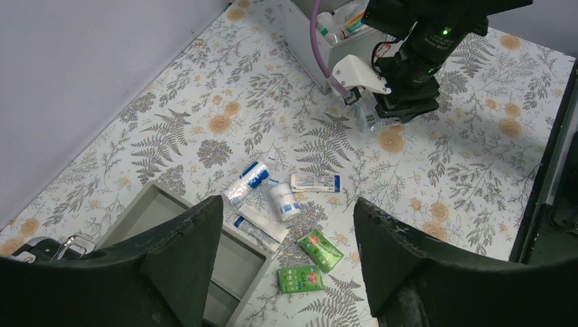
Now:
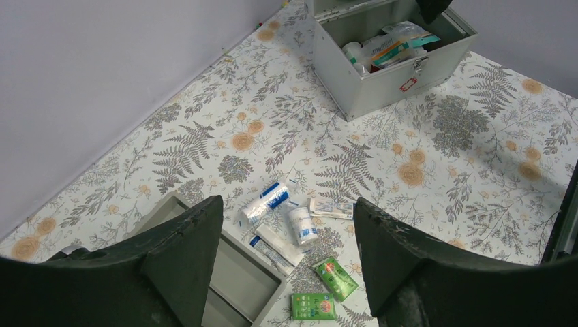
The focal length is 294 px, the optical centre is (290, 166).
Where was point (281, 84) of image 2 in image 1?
[255, 63]
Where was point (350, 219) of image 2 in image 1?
[332, 192]
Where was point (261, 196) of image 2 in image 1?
[241, 177]
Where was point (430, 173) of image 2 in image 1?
[410, 138]
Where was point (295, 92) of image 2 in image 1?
[269, 70]
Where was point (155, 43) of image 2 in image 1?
[118, 32]
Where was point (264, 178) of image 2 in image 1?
[244, 159]
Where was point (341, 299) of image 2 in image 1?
[328, 270]
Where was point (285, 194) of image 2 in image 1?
[265, 172]
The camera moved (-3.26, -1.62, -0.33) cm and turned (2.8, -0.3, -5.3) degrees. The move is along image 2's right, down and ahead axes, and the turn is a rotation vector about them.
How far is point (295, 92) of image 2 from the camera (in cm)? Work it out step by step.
Same point in image 1: (269, 70)
Lens distortion: small
Corrected for the turn = (269, 70) rotated by (-2.8, 0.3, 5.3) degrees = (279, 84)
Shift in x = 279 - 295 = -16 px
Pixels from centre = 279 - 290 = -11 px
Depth = (focal length * move right - pixels from centre * move ahead) / shift = (294 * (-3.26) - (-11) * (-0.33)) / (-16) = (-958.44 - 3.63) / (-16) = -962.07 / (-16) = 60.1 cm
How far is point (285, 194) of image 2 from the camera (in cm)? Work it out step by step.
Same point in image 1: (265, 172)
Lens distortion: small
Corrected for the turn = (265, 172) rotated by (-2.8, 0.3, 5.3) degrees = (265, 184)
Shift in x = 265 - 285 = -20 px
Pixels from centre = 265 - 290 = -25 px
Depth = (focal length * move right - pixels from centre * move ahead) / shift = (294 * (-3.26) - (-25) * (-0.33)) / (-20) = (-958.44 - 8.25) / (-20) = -966.69 / (-20) = 48.3 cm
